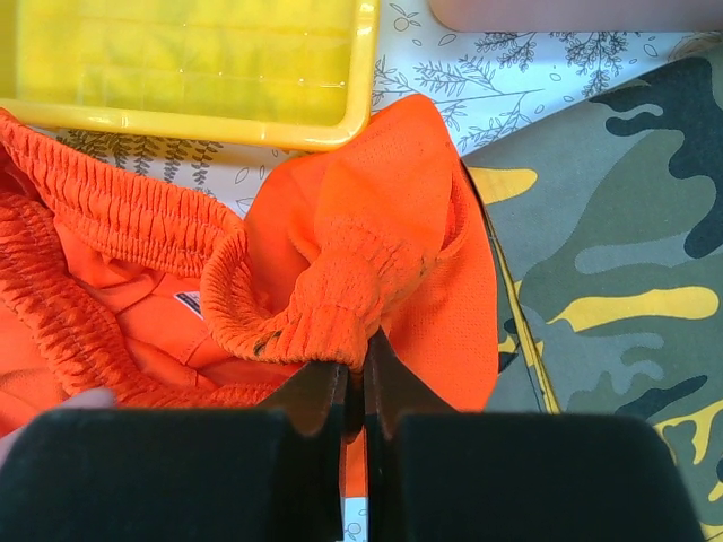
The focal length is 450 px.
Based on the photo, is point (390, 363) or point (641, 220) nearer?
point (390, 363)

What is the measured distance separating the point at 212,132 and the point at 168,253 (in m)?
0.064

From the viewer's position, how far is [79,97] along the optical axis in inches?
11.13

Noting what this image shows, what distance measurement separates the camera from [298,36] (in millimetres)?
271

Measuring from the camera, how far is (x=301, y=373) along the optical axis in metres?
0.098

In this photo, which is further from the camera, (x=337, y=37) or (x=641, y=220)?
(x=337, y=37)

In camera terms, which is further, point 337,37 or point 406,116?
point 337,37

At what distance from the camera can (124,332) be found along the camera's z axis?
23.4cm

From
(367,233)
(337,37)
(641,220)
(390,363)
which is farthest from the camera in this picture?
(337,37)

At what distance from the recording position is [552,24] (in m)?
0.250

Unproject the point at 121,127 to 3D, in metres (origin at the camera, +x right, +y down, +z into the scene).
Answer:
(-0.123, -0.076, 0.225)

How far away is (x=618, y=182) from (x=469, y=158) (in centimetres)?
8.0

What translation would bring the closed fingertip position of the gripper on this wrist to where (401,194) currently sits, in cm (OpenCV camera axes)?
(1.7, -5.1, 2.3)

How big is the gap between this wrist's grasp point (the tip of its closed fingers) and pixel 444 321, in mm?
54

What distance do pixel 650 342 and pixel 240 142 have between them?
0.247 m

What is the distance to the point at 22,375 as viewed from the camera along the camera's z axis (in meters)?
0.239

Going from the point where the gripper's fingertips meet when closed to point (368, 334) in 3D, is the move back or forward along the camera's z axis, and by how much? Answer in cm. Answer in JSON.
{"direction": "back", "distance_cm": 2.8}

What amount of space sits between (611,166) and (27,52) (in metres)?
0.360

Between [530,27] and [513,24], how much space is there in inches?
0.42

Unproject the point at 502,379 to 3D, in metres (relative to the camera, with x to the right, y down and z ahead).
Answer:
(0.078, 0.058, 0.247)

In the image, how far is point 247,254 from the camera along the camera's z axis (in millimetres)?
200

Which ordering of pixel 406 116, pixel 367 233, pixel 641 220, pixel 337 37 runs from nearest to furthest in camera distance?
pixel 367 233
pixel 406 116
pixel 641 220
pixel 337 37

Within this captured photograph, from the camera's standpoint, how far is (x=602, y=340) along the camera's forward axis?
0.248 metres

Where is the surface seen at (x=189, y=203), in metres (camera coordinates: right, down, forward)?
(-0.080, -0.034, 0.206)

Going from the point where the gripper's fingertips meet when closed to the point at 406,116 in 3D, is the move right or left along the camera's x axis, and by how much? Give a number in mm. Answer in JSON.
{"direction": "right", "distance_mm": 22}

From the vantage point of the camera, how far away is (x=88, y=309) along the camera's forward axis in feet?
0.733

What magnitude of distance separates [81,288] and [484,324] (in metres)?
0.203
